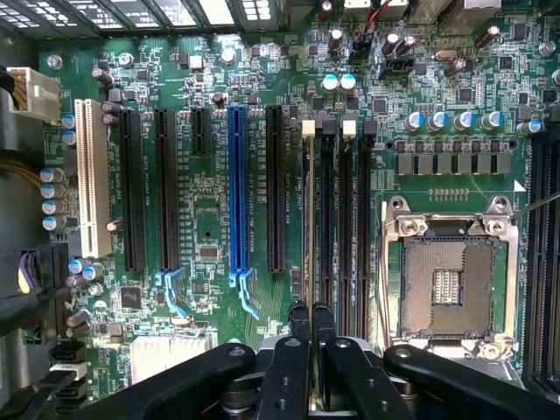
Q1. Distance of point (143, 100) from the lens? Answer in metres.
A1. 0.195

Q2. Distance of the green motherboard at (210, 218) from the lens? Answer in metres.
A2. 0.198

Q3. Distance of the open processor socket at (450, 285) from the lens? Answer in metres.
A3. 0.192

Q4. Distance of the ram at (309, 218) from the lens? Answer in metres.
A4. 0.189

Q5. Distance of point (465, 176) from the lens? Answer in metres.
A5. 0.189

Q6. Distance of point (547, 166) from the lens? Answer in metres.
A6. 0.184

